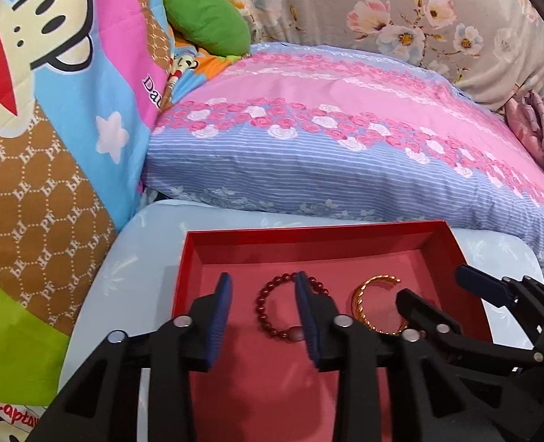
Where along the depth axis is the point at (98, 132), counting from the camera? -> 7.1 in
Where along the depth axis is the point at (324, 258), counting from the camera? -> 8.1 in
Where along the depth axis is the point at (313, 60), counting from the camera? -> 22.9 in
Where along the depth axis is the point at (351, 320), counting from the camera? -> 3.0 in
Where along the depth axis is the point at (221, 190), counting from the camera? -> 12.0 in
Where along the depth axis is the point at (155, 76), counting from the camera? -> 11.4 in
